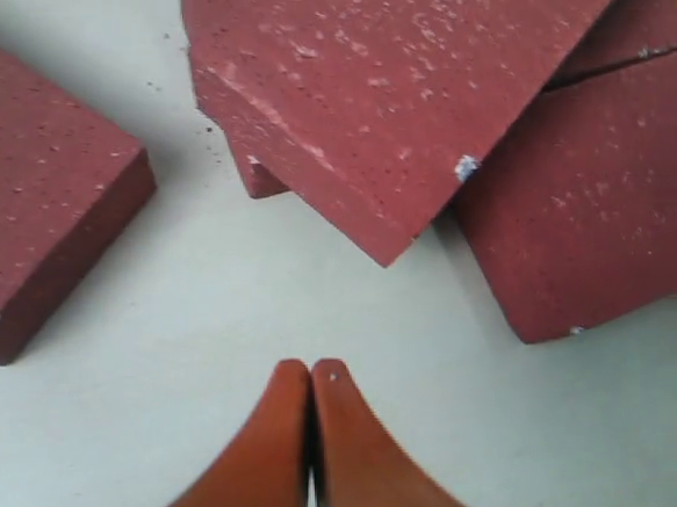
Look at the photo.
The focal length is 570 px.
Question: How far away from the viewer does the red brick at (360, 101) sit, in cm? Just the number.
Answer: 23.3

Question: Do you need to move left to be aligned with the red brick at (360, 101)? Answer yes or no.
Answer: no

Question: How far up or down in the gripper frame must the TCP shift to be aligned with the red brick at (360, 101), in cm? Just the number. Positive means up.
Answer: 4.8

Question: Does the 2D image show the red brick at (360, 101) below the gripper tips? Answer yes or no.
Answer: no

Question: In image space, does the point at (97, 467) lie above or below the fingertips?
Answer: below

